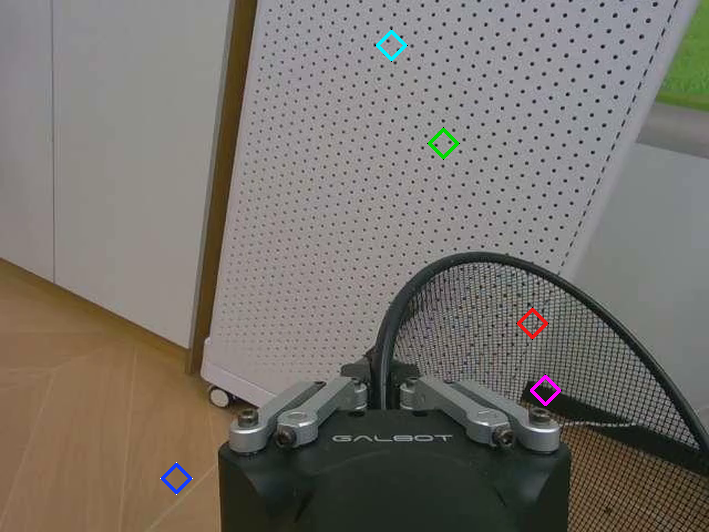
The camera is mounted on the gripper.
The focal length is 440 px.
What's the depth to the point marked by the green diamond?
23.2 in
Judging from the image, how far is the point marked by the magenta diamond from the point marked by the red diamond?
28.4 in
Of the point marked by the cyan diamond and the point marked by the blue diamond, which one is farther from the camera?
The point marked by the blue diamond
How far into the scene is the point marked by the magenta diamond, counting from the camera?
48.1 in
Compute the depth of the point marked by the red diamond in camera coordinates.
24.1 in
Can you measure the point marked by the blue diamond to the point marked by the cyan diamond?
29.1 in
